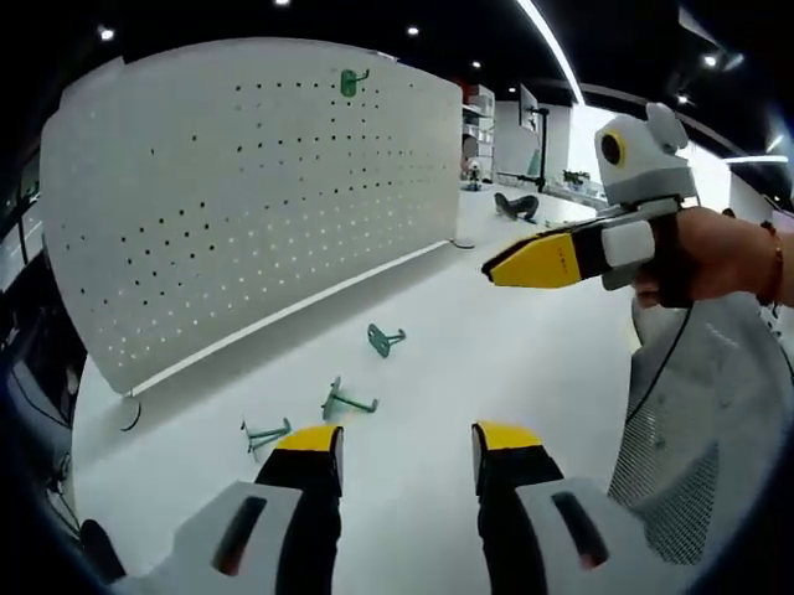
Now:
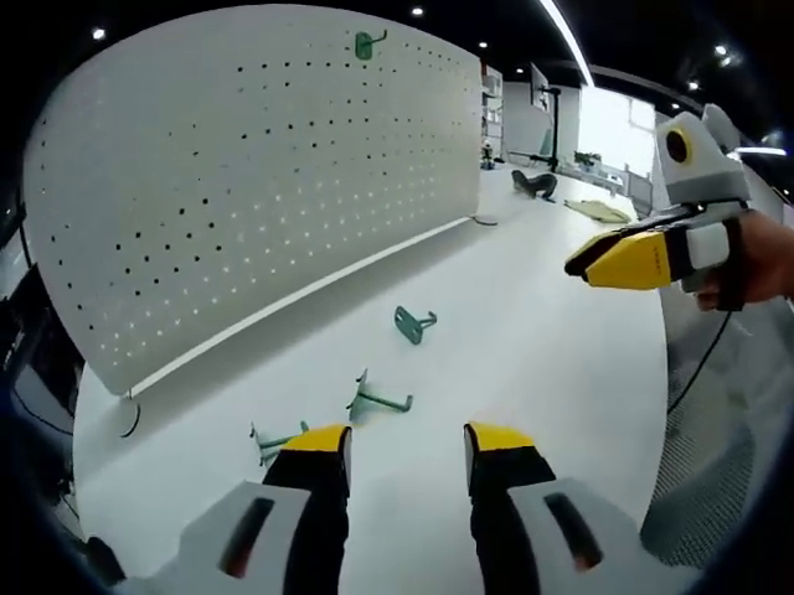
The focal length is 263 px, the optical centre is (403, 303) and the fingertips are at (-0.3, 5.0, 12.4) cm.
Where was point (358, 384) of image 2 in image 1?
[331, 388]
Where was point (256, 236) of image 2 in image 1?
[250, 259]
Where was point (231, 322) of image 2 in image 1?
[226, 334]
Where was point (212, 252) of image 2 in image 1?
[212, 271]
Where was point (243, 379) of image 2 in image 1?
[236, 383]
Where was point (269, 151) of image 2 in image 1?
[262, 186]
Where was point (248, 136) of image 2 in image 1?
[244, 169]
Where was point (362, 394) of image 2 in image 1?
[336, 397]
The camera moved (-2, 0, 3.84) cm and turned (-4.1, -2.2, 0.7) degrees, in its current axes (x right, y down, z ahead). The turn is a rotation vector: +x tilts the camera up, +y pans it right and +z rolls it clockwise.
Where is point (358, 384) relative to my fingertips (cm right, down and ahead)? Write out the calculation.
Same point in image 1: (331, 388)
Lens distortion: too large to triangulate
Depth by eye: about 19.3 cm
Right of the camera: about -3.4 cm
Down from the camera: about 6.2 cm
From the fingertips = (right, down, depth) - fingertips = (-3.4, 6.2, 19.3) - (-0.3, 5.0, 12.4) = (-3.1, 1.2, 6.9) cm
Between the fingers? no
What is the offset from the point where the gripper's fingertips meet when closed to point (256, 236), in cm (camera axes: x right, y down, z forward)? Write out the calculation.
Same point in image 1: (250, 259)
Lens distortion: too large to triangulate
Depth by eye: about 24.1 cm
Right of the camera: about -15.6 cm
Down from the camera: about -7.2 cm
From the fingertips = (right, down, depth) - fingertips = (-15.6, -7.2, 24.1) - (-0.3, 5.0, 12.4) = (-15.3, -12.2, 11.7) cm
Between the fingers? no
